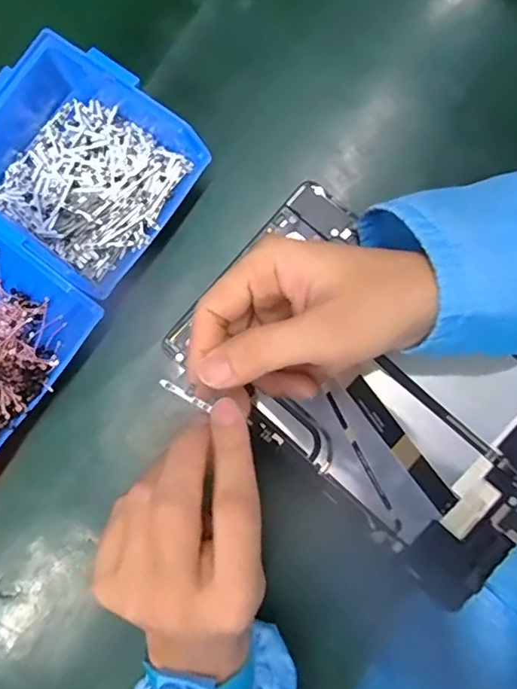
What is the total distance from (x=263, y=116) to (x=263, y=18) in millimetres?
75

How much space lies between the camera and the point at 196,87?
1.243 ft

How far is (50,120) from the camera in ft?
1.24

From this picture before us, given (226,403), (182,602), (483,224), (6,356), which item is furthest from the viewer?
(6,356)

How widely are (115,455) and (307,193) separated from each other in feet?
0.74

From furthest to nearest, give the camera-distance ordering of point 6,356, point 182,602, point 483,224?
point 6,356 > point 483,224 > point 182,602

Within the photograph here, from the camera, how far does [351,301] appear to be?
258mm

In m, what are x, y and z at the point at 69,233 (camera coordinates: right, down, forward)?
(-0.128, -0.076, 0.348)

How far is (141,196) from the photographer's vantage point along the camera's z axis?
1.153 feet

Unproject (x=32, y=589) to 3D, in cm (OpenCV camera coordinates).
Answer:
(-15.8, 16.9, 37.2)

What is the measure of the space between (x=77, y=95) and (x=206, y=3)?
4.64 inches

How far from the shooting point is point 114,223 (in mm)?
351

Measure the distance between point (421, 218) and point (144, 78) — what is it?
23.6 cm

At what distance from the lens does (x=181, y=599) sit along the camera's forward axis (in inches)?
9.35

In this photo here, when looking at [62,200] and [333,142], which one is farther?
[333,142]

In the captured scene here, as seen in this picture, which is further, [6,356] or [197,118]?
[197,118]

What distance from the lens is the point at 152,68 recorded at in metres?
0.38

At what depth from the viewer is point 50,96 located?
0.37 metres

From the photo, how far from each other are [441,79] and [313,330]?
259 mm

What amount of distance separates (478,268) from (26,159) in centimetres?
30.8

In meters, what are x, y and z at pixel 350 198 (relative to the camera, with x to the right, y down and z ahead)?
(0.063, -0.105, 0.387)

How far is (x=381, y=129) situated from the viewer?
1.290 feet

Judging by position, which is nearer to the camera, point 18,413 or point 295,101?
point 18,413
